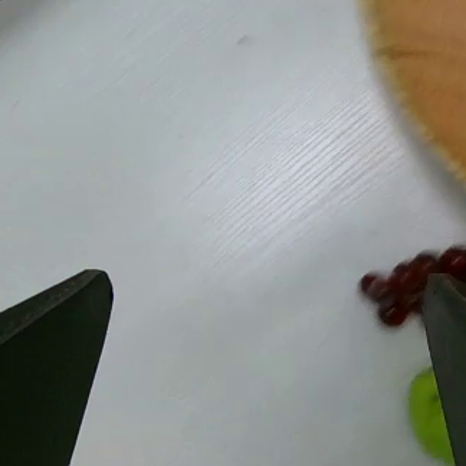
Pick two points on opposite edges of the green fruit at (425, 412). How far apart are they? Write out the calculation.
Real span ≈ 4.8 cm
Endpoints: (417, 376), (436, 456)
Apparent span = √((436 − 417)² + (456 − 376)²) = 82 px
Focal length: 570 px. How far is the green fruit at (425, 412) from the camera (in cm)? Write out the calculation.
Depth = focal length × real span / apparent span = 570 × 4.8 / 82 = 33.4 cm
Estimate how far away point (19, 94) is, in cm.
45.7
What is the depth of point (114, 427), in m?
0.427
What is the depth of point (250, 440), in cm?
41.1
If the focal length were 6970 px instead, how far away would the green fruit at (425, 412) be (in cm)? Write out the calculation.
Depth = focal length × real span / apparent span = 6970 × 4.8 / 82 = 408.0 cm
